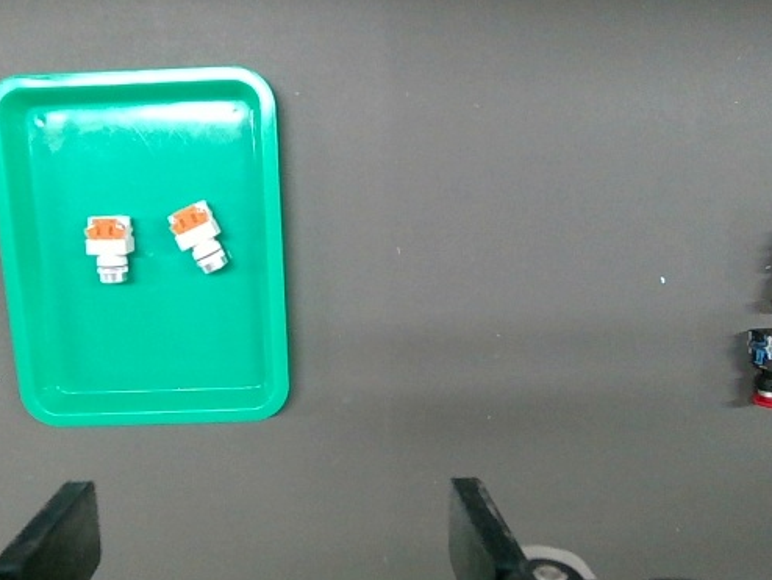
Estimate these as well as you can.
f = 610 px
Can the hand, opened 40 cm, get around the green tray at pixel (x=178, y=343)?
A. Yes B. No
A.
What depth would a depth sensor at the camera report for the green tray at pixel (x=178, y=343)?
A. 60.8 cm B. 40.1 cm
A.
